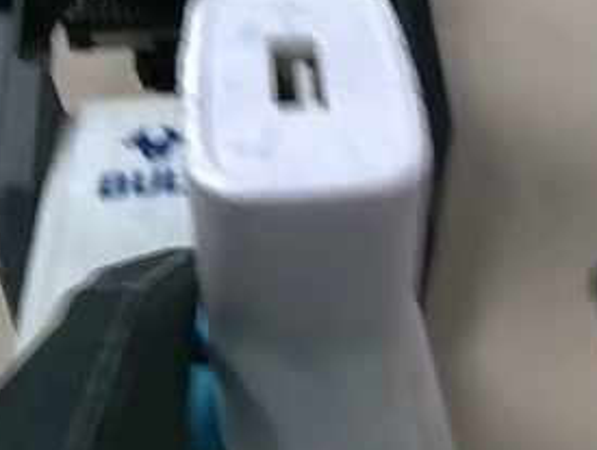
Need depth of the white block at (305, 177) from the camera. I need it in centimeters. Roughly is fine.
Roughly 9 centimeters.
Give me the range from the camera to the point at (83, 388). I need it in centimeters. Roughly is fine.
The depth is 7 centimeters.
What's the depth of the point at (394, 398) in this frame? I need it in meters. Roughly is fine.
Approximately 0.11 meters.
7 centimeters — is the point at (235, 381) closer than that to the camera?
No.
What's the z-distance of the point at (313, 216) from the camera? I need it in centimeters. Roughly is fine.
I'd estimate 9 centimeters.
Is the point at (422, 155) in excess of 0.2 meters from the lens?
No.
